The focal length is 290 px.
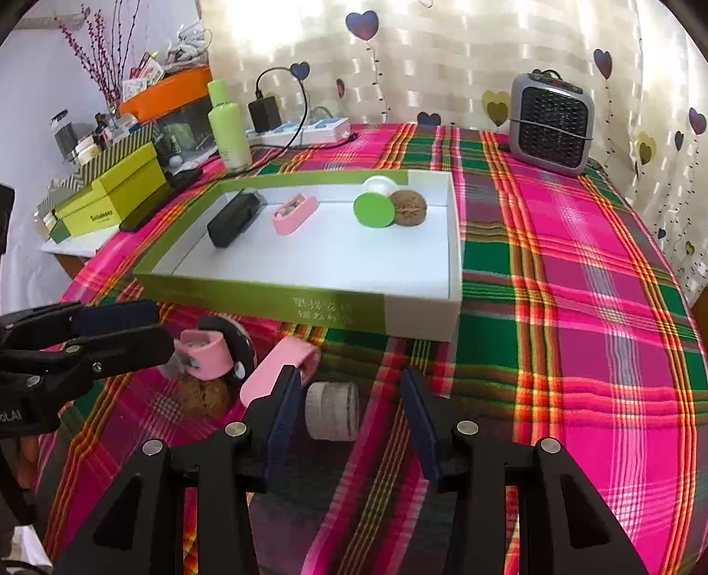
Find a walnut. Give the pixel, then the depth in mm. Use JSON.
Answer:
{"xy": [409, 209], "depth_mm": 215}

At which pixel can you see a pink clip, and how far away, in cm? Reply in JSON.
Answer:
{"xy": [295, 214], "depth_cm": 24.1}

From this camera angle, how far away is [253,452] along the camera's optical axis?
0.068 metres

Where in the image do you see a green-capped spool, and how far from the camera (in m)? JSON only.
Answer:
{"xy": [374, 207], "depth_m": 0.221}

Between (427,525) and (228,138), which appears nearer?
(427,525)

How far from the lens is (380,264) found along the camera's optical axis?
0.669 ft

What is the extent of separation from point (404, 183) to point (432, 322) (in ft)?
0.479

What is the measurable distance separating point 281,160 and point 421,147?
20.7cm

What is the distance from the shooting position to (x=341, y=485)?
108mm

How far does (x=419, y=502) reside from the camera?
98 millimetres

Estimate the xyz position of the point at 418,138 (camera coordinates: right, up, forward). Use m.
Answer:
(0.102, 0.235, 0.404)

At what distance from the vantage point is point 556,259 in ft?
0.619

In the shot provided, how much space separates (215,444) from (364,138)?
46.1cm

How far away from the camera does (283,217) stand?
0.235m

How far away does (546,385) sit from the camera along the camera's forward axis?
124 millimetres

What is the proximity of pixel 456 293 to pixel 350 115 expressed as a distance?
0.520 m

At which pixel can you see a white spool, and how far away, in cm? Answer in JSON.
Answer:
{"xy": [332, 411], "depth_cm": 11.4}

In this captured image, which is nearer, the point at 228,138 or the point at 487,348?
the point at 487,348

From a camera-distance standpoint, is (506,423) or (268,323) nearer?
(506,423)

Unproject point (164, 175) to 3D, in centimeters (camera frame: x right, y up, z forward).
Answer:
(-39.4, 24.2, 47.6)

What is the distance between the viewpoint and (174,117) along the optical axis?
1.511 ft

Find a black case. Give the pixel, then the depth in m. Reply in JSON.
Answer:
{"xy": [236, 219], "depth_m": 0.242}

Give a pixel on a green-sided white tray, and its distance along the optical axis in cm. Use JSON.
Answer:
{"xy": [266, 296], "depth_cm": 15.9}
